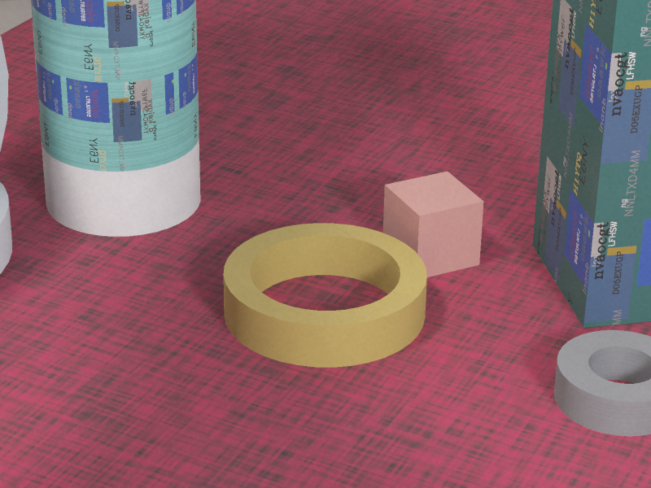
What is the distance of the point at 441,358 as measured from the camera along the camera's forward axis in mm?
841

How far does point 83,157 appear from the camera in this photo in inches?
36.33

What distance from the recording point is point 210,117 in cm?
108.0

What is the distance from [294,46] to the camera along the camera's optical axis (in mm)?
1183

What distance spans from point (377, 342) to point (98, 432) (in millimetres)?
143

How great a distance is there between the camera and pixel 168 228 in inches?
37.48

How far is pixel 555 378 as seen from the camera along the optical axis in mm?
813

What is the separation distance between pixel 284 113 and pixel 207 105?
50 millimetres

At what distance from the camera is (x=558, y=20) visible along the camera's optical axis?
0.86m

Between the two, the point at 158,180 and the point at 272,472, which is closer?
the point at 272,472

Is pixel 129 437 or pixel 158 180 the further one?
pixel 158 180

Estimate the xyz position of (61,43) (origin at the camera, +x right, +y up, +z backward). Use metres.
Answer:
(-0.138, 0.105, -0.895)

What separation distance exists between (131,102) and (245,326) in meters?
0.15

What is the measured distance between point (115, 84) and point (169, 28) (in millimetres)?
41

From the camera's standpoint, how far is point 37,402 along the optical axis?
2.634 ft

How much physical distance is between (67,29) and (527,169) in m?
0.29

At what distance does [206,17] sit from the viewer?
48.33 inches

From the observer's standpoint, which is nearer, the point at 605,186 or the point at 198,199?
the point at 605,186

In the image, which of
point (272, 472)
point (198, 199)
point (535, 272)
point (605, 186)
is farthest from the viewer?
point (198, 199)

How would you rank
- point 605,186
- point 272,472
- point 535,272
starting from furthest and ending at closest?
point 535,272 > point 605,186 > point 272,472

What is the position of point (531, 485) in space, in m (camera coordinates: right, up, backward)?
(0.091, -0.106, -0.753)

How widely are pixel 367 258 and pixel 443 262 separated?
4.2 centimetres

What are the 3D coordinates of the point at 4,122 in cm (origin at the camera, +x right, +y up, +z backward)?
(-17.0, 6.4, -90.6)
